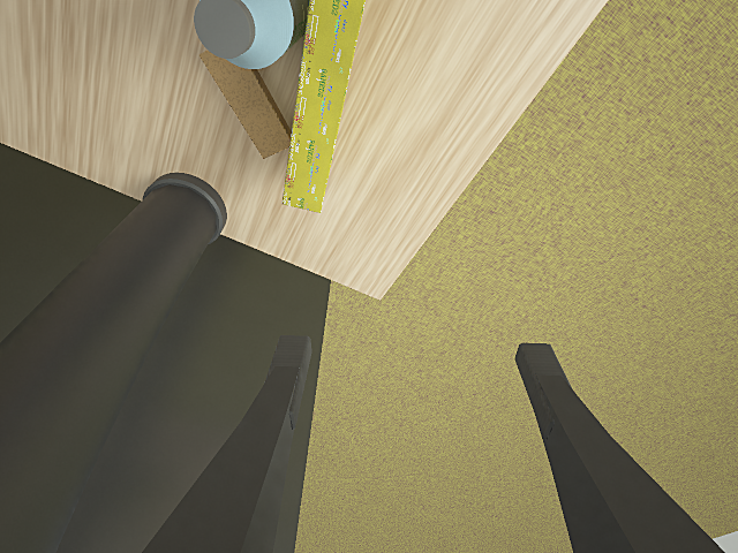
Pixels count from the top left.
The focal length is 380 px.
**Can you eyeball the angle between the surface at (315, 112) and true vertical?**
90 deg

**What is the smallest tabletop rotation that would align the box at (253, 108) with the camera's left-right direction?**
67 deg

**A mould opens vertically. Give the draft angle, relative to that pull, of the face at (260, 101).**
89 deg

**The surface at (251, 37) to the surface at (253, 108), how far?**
0.163 m

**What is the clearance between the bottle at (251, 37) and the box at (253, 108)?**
0.015 m

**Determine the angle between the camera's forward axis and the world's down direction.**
38 deg

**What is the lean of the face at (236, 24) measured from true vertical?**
90 deg

